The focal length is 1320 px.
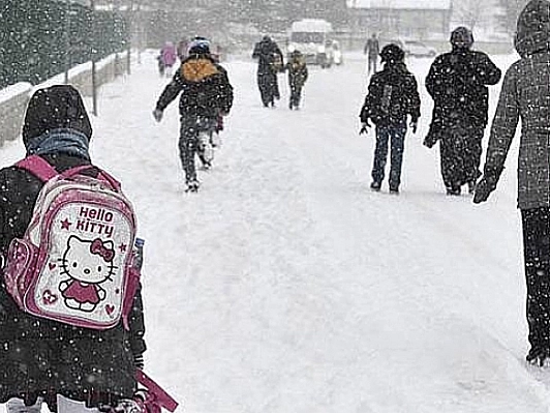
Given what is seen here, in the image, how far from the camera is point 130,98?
30.6 metres

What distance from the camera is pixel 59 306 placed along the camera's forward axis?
391cm

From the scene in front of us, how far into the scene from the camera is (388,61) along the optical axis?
14.2m

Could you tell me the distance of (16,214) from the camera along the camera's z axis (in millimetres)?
4009

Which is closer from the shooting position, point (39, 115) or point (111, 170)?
point (39, 115)

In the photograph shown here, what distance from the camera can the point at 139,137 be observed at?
20.4 metres

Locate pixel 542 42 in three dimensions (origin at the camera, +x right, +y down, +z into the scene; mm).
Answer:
(1391, -850, 6910)

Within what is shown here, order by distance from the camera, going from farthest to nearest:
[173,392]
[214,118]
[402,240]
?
[214,118]
[402,240]
[173,392]

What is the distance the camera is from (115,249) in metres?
3.99

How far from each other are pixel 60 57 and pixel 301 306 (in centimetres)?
1837

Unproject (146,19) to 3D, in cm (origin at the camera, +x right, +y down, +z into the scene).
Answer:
(-774, -1125, 7953)

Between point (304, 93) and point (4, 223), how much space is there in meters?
32.2

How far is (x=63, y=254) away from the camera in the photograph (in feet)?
12.8

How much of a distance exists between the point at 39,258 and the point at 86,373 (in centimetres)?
37

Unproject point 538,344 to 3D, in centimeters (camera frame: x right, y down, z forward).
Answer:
(139, 73, 703)

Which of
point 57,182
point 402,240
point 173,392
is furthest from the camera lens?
point 402,240

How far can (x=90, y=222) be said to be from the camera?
3.91 m

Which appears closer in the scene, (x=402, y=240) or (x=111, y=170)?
(x=402, y=240)

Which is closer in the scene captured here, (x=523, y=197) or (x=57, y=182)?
(x=57, y=182)

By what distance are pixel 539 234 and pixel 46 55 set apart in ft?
57.1

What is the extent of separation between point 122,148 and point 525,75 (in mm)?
12146

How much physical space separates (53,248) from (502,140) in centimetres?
366

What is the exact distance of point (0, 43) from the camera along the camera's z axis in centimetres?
1773
